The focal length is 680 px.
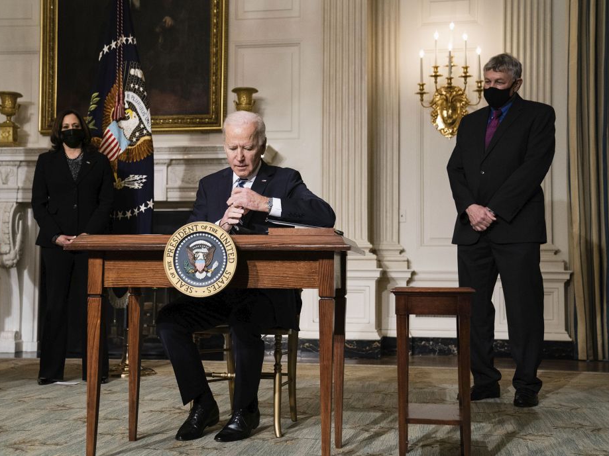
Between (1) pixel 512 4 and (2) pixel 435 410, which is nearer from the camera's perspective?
(2) pixel 435 410

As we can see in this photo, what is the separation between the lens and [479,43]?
589cm

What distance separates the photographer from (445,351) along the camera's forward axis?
577 cm

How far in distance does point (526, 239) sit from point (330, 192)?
2.52m

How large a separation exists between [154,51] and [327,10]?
1581 millimetres

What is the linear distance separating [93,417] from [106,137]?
284cm

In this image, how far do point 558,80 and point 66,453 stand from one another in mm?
4934

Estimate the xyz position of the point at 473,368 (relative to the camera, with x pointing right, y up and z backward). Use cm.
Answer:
(90, -75, -366)

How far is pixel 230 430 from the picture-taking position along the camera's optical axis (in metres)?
2.60

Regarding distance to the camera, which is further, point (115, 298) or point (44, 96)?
point (44, 96)

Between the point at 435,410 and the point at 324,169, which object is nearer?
the point at 435,410

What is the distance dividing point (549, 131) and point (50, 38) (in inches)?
179

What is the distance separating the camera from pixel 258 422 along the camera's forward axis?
2790 millimetres

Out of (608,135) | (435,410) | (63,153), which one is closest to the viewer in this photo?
(435,410)

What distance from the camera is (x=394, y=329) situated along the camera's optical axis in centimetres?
580

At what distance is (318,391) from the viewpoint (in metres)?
3.83

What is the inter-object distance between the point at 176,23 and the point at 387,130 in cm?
210

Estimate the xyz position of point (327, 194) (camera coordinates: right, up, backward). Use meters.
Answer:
(0.19, 0.28, -5.85)

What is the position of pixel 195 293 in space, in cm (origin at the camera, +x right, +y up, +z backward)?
(-35, -21, -219)

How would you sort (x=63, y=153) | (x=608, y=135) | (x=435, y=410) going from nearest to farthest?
(x=435, y=410), (x=63, y=153), (x=608, y=135)

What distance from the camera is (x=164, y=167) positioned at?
18.9 ft

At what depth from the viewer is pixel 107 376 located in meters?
4.28

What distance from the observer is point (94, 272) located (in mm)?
2326
